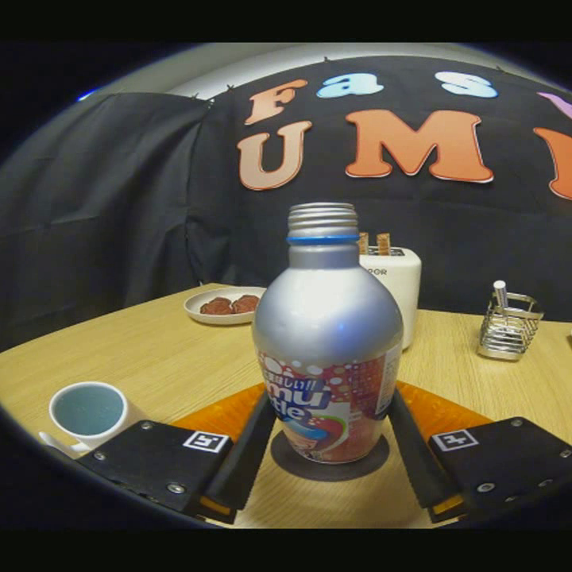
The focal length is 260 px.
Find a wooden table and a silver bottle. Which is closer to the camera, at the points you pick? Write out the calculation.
Wooden table: at (159, 357), depth ≈ 33.2 cm
Silver bottle: at (327, 349), depth ≈ 9.1 cm
Depths: 9.1 < 33.2
Closer to the camera: silver bottle
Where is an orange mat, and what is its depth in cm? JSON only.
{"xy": [445, 413], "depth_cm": 10.0}
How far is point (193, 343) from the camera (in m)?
0.38
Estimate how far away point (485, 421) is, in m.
0.09
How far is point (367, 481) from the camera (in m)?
0.15
